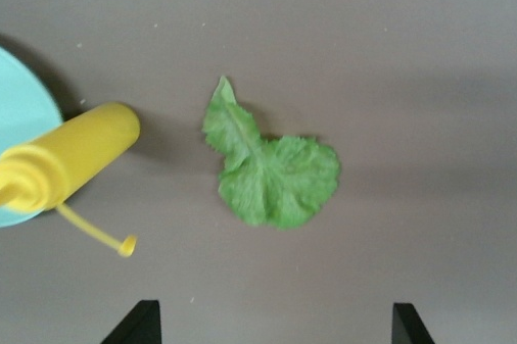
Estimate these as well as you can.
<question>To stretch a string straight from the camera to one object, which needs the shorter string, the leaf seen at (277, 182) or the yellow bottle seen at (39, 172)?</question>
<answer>The yellow bottle</answer>
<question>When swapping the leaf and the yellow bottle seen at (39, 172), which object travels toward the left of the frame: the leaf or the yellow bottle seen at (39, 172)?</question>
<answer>The leaf</answer>
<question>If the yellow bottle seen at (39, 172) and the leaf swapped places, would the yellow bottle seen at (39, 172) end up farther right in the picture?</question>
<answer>Yes</answer>
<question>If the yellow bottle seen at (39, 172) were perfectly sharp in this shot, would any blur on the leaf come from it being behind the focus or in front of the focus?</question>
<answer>Behind the focus</answer>
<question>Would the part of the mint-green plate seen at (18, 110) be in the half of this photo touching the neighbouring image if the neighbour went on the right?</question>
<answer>No</answer>
